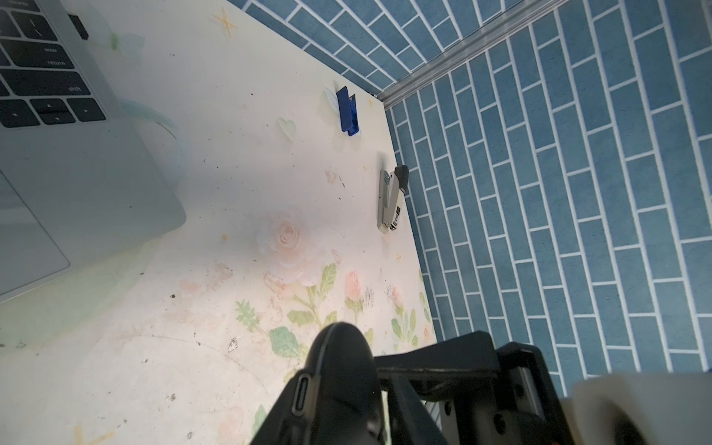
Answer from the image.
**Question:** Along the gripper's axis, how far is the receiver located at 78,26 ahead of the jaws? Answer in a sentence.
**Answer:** Projected onto the approach axis, the distance from the fingertips to the receiver located at 78,26 comes to 7.7 inches.

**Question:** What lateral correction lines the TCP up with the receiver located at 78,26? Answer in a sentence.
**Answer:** The lateral move that lines the hand up with the receiver located at 78,26 is 8.7 inches left.

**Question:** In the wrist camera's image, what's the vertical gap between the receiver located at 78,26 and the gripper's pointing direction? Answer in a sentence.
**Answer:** Viewed through the wrist-mounted camera, the receiver located at 78,26 is displaced vertically from the gripper's boresight by 5.6 inches up.

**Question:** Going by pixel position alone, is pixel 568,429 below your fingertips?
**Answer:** Yes.

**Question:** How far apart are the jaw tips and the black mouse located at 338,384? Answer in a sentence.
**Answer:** The distance from the fingertips to the black mouse located at 338,384 is 0.4 inches.

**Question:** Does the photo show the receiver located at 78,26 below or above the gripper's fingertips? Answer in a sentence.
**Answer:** The receiver located at 78,26 appears above the gripper's fingertips in the photo.

